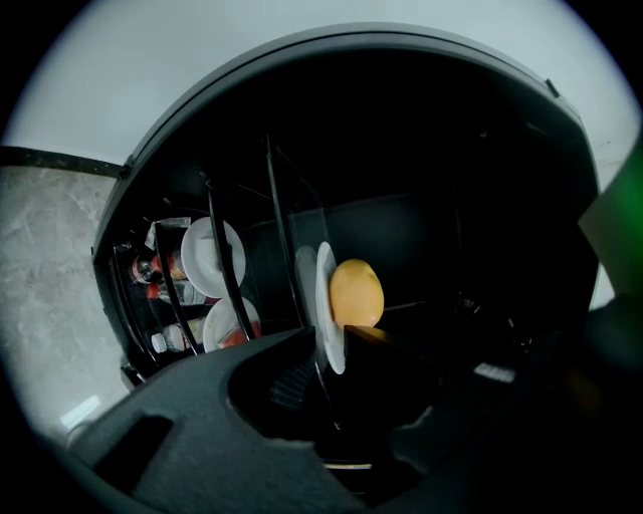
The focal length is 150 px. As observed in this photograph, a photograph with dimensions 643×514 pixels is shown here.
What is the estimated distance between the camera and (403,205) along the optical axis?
29.6 centimetres

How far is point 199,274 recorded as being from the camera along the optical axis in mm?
210

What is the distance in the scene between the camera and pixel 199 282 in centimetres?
20.4

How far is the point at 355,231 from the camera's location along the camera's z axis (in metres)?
0.318

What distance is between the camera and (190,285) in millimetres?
301

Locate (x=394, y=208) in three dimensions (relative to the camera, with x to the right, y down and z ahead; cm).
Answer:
(15.0, -10.2, 30.0)

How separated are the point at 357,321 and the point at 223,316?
9.57 inches

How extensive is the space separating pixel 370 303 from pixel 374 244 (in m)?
0.203

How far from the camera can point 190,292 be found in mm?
301

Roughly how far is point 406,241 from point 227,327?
40.3 centimetres

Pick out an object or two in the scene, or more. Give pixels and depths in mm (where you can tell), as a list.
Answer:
- fruit [356,293]: 138 mm
- plate [327,302]

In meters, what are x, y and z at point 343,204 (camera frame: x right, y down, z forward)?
(0.041, -0.111, 0.315)

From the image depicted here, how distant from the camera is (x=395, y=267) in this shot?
31.6 centimetres

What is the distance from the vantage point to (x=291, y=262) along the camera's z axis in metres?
0.106

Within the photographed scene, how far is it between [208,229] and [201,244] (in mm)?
31
